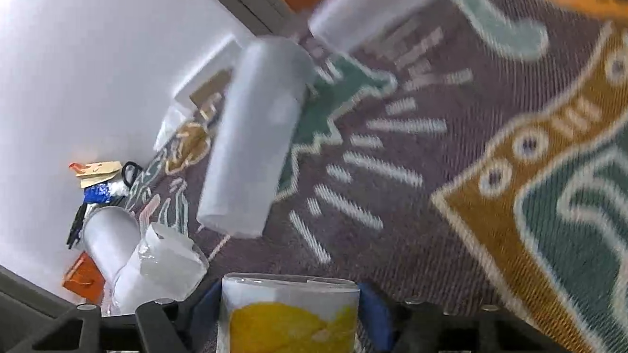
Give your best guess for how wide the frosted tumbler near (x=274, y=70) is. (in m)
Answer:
About 0.064m.
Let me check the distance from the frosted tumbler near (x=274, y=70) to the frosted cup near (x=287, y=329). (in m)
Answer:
About 0.254m.
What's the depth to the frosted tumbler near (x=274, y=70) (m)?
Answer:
About 0.307m.
